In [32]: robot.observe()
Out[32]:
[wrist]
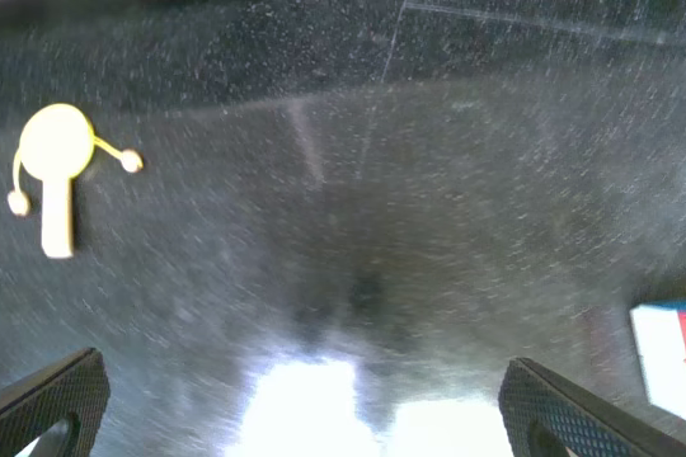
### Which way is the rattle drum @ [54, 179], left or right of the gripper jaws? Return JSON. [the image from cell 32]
{"answer": "left"}

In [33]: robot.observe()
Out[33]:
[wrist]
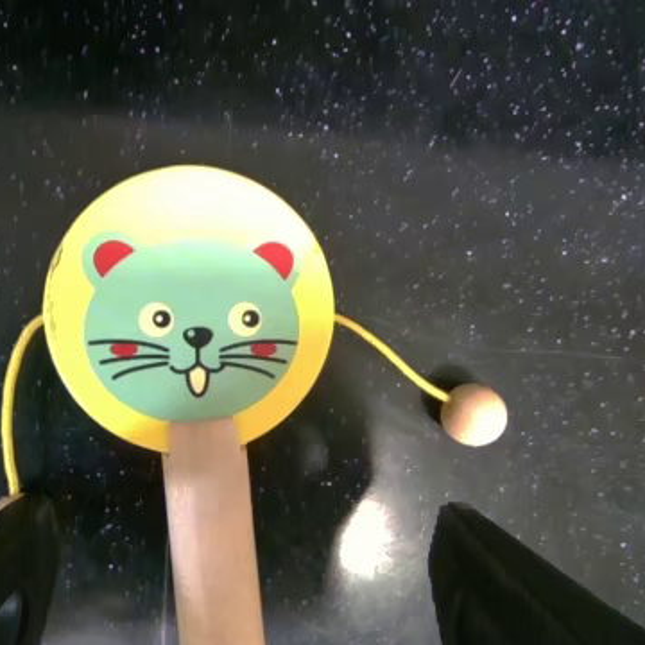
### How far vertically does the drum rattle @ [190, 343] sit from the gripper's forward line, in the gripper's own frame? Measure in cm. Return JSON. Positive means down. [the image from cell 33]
{"down_cm": -3.1}

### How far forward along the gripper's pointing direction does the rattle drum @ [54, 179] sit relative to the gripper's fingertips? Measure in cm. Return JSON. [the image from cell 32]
{"answer_cm": 18.0}

